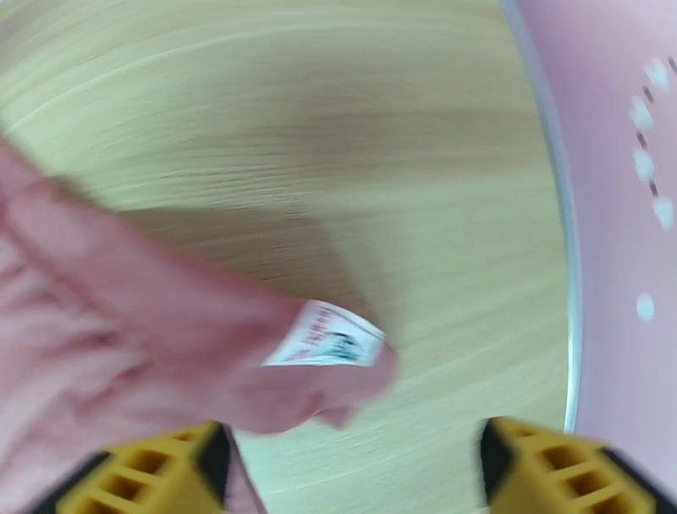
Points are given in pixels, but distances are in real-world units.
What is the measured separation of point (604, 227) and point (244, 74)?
338 mm

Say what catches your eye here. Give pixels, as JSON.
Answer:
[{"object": "white label", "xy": [326, 339]}]

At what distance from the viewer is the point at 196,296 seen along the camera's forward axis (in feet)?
0.623

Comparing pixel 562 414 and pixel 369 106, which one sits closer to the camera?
pixel 369 106

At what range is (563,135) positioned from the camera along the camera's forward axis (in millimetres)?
302

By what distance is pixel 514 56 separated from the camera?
23.7 cm

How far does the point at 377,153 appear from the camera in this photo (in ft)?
0.694

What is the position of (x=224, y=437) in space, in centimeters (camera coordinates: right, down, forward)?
(-3.3, 4.5, 8.2)

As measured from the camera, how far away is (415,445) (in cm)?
22.7

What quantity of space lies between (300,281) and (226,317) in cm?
4.8

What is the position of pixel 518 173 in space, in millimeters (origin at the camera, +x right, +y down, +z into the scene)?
(127, -69, 238)

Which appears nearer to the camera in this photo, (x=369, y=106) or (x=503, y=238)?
(x=369, y=106)

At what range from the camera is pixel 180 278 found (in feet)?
0.616

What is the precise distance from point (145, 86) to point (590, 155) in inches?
15.04

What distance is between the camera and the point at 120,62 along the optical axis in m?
0.167

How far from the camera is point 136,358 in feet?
0.596

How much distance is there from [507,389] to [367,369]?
119mm

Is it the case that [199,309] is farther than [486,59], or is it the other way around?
[486,59]
